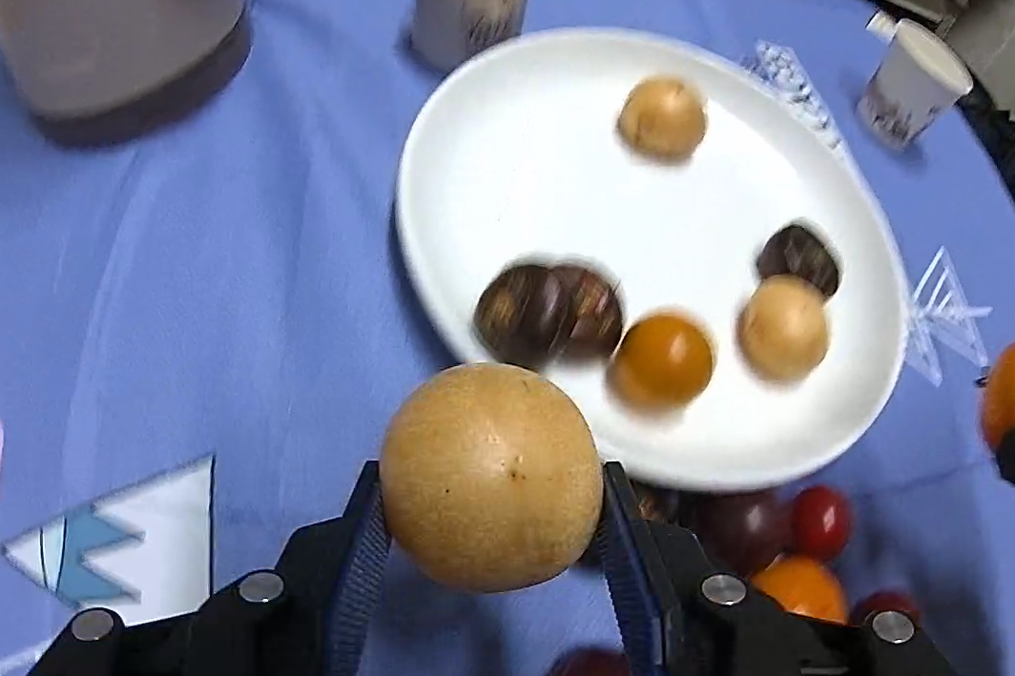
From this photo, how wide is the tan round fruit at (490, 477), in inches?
1.7 inches
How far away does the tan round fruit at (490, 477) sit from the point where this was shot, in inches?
4.0 inches
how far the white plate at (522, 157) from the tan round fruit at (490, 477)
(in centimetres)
21.9 centimetres
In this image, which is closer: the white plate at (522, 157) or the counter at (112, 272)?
the counter
